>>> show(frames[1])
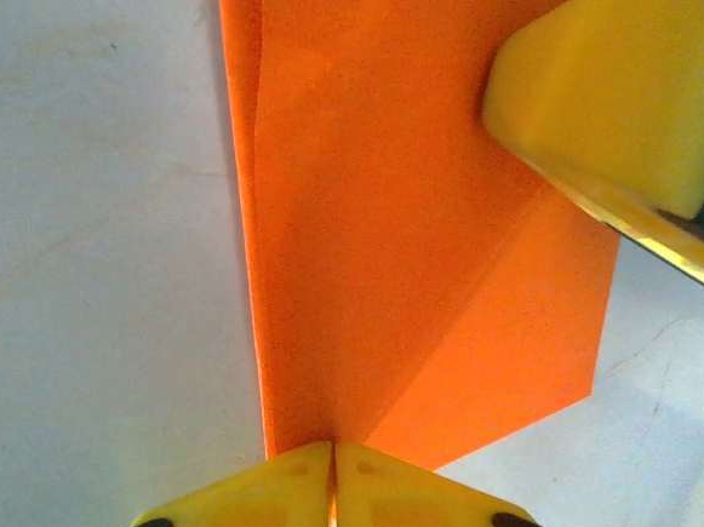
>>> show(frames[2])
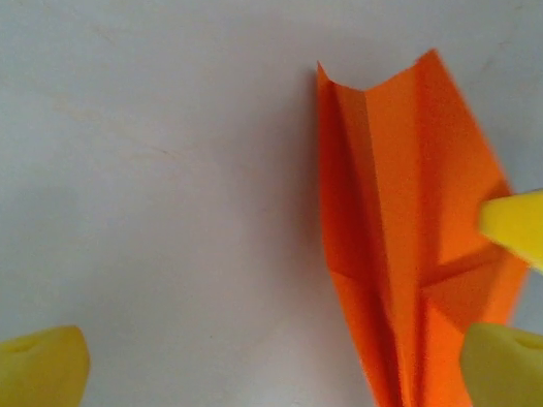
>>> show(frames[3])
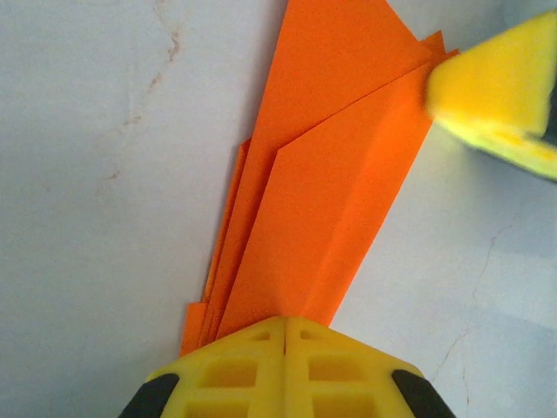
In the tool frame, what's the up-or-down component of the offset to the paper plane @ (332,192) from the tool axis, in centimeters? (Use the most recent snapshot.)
3.2 centimetres up.
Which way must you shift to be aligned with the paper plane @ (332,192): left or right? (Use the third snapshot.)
Right.
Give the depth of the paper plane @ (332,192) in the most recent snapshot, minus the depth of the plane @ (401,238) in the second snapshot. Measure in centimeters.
-6.2 centimetres.
